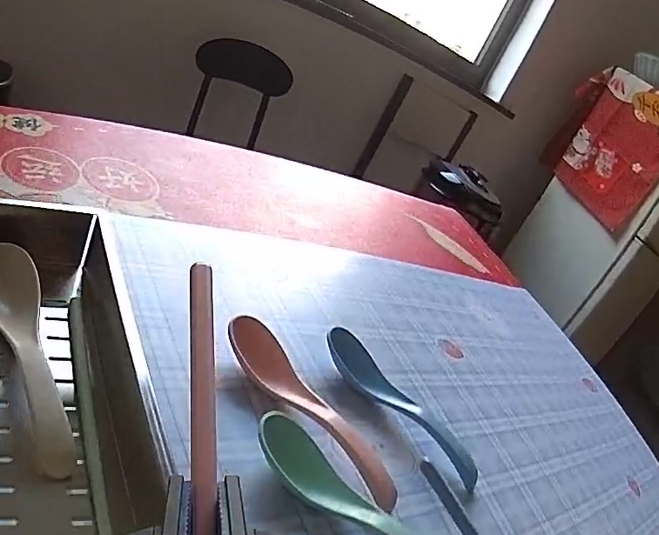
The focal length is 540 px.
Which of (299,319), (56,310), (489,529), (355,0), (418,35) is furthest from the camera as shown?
(418,35)

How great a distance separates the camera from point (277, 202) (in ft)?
1.851

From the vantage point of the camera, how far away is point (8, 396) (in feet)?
0.710

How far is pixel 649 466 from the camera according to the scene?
1.788 ft

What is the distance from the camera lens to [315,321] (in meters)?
0.408

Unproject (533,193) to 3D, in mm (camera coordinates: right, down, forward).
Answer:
(884, -335, 2185)

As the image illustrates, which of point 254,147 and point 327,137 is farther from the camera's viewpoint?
point 327,137

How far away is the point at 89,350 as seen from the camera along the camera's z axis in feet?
0.868

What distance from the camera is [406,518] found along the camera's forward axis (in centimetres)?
28.9

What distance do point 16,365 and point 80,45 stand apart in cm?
109.2

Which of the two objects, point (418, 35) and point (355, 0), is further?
point (418, 35)

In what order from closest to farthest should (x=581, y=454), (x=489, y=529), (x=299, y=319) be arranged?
1. (x=489, y=529)
2. (x=299, y=319)
3. (x=581, y=454)

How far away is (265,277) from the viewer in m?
0.426

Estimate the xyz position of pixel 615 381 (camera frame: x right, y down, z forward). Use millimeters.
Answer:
(1416, 474, 2307)

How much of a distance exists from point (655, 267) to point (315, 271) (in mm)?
1869

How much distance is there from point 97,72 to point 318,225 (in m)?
0.880

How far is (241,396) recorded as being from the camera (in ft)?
0.991

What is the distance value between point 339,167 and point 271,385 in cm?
143.6

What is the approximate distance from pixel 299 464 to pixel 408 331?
9.19 inches

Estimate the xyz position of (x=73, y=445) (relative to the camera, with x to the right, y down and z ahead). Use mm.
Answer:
(-110, 77, 204)

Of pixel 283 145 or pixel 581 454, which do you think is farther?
pixel 283 145

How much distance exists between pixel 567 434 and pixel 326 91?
122.8 cm

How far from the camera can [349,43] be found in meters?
1.434
